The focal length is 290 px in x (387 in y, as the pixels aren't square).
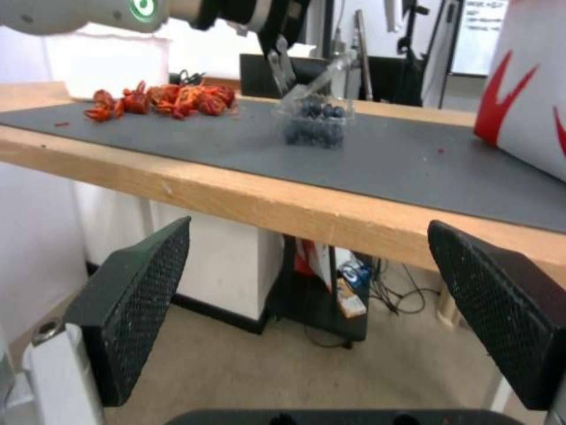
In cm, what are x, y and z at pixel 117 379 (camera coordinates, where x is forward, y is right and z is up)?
(7.1, -4.2, -3.1)

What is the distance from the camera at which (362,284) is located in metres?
1.380

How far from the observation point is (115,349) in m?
0.071

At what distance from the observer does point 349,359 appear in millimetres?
1141

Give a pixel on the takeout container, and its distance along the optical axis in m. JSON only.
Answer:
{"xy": [315, 126], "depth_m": 0.366}

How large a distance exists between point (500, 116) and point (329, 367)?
90.9 cm

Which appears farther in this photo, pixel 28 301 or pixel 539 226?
pixel 28 301

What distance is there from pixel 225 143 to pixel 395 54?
257.7cm

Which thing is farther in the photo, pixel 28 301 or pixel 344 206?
pixel 28 301

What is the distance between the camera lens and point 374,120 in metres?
0.551

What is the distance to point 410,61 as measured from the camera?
5.425 ft

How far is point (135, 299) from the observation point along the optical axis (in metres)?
0.079

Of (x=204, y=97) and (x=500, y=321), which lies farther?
(x=204, y=97)

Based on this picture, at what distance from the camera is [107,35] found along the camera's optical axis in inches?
19.78

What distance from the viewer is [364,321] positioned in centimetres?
119.2

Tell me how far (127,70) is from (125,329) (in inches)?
22.72

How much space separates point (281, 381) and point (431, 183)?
0.921 m

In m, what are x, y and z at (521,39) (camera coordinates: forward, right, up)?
(0.359, 0.301, 0.165)
